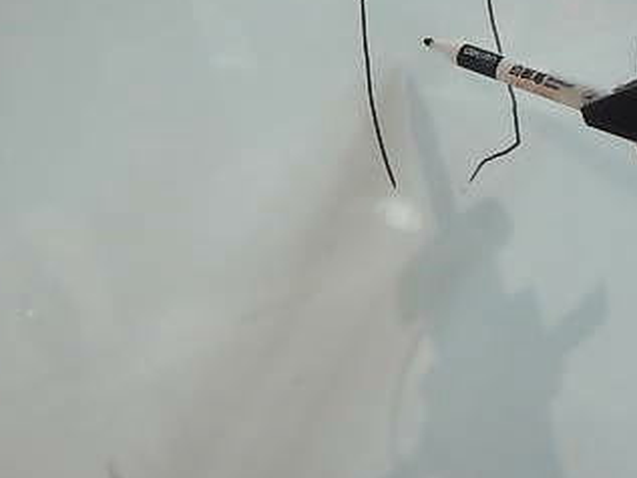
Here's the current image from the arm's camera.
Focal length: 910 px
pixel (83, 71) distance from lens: 52.5 centimeters.
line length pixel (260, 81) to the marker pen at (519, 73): 15.6 centimeters.
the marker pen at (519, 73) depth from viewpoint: 51.7 centimeters.
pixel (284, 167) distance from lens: 57.7 centimeters.
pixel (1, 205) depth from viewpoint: 52.6 centimeters.
